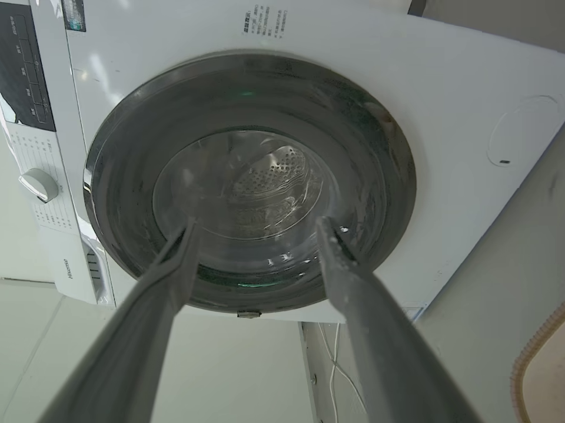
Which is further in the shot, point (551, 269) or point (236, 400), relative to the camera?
point (236, 400)

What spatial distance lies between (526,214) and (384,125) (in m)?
0.360

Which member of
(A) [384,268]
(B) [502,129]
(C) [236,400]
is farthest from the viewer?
(C) [236,400]

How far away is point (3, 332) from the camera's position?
3.243 ft

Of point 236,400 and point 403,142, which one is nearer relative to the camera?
point 403,142

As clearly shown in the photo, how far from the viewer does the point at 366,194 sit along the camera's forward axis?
1.449 feet

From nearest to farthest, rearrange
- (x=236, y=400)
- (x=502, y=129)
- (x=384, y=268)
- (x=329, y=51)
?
1. (x=329, y=51)
2. (x=502, y=129)
3. (x=384, y=268)
4. (x=236, y=400)

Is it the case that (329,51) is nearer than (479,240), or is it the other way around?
(329,51)

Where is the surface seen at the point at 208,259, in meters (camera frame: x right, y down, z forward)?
(-0.147, 0.095, 0.559)

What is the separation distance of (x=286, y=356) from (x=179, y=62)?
148.6 cm

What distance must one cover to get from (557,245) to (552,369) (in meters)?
0.203

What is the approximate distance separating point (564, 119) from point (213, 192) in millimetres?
583

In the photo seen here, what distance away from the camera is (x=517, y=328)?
20.90 inches

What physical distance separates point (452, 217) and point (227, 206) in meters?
0.414

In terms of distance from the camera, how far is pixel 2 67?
1.079ft

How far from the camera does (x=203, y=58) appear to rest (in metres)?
0.340

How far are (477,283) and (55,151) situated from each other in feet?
2.643

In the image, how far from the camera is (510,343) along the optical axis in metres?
0.539

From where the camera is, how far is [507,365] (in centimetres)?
53.6

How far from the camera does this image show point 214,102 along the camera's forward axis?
0.328 meters

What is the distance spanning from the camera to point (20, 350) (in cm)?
96.6

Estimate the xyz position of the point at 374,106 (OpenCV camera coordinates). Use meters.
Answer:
(0.112, -0.131, 0.365)

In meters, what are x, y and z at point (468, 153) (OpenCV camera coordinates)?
(0.293, -0.093, 0.480)
